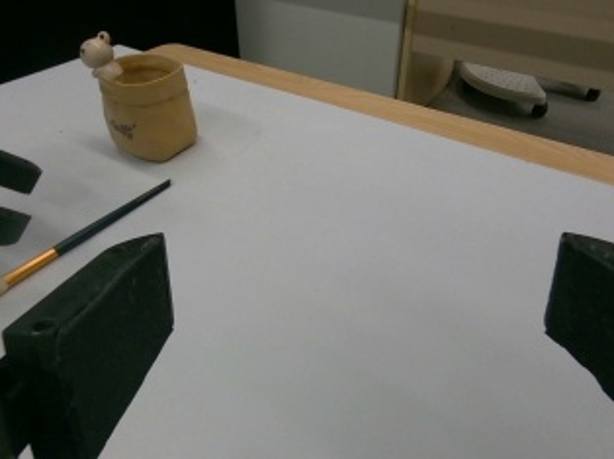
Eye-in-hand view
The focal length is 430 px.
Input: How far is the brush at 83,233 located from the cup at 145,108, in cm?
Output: 11.8 cm
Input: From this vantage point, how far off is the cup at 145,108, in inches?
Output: 14.2 in
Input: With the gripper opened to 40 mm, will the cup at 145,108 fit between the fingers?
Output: no
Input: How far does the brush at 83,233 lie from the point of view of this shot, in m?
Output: 0.314 m
